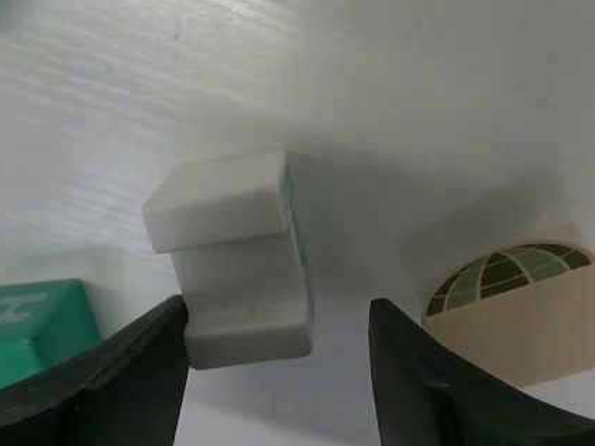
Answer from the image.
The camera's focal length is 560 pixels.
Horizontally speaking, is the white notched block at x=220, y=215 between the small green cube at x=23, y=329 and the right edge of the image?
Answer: yes
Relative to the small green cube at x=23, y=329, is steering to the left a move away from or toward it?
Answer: toward
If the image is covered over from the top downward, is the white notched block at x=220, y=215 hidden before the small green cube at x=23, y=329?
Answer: yes
